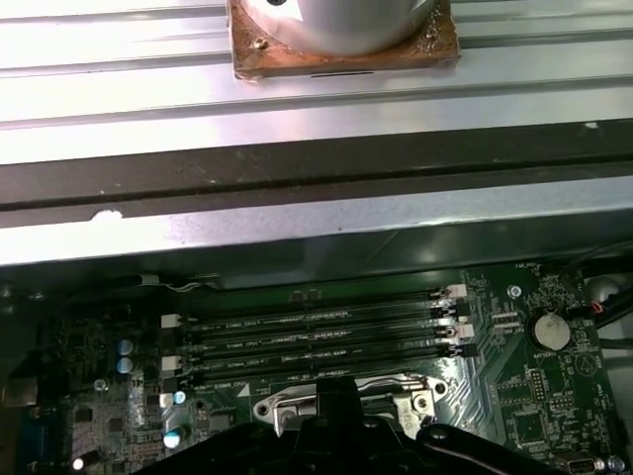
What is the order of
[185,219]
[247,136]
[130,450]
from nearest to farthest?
[185,219] → [130,450] → [247,136]

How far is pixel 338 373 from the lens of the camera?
0.680 ft

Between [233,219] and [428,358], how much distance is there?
173mm

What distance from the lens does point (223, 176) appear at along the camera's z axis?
7.0 centimetres

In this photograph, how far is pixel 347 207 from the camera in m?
0.07

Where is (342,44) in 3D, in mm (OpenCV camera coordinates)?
(18, -129, 256)

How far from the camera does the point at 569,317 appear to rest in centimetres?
22.0

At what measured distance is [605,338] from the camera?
9.17 inches

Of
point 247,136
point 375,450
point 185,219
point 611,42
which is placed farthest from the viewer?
point 611,42

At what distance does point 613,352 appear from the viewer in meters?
0.23

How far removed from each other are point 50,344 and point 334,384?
15.9 centimetres

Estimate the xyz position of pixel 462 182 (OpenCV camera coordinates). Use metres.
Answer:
(0.028, -0.011, 0.074)

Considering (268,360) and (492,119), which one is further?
(492,119)

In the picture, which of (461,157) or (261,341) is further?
(261,341)

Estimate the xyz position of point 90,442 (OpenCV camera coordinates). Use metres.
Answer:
(-0.113, 0.101, 0.195)

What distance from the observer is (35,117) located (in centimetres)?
25.3

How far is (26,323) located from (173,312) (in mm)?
66

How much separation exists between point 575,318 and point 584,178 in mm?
182

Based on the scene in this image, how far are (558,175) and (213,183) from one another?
2.58 inches

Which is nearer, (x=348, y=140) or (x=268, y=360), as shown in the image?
(x=348, y=140)

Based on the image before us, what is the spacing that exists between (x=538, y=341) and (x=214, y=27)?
0.951ft

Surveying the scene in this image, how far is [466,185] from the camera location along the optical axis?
7.4 centimetres

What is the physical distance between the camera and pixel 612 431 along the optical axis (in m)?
0.21
